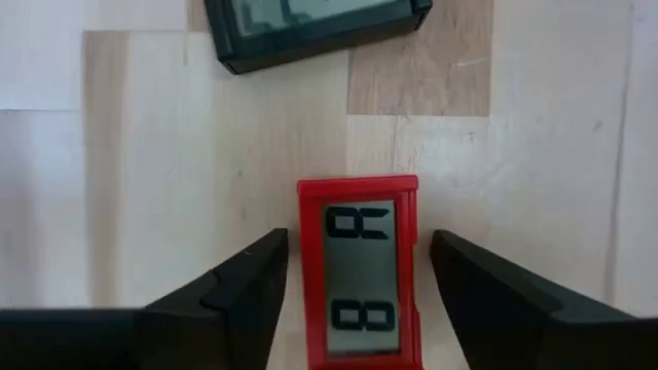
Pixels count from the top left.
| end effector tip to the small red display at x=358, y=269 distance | 15 millimetres |
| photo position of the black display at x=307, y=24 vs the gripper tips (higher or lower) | higher |
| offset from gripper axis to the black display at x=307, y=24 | left 16 millimetres, then up 66 millimetres |
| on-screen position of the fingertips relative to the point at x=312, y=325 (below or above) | above |
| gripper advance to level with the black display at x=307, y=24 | 10 millimetres |
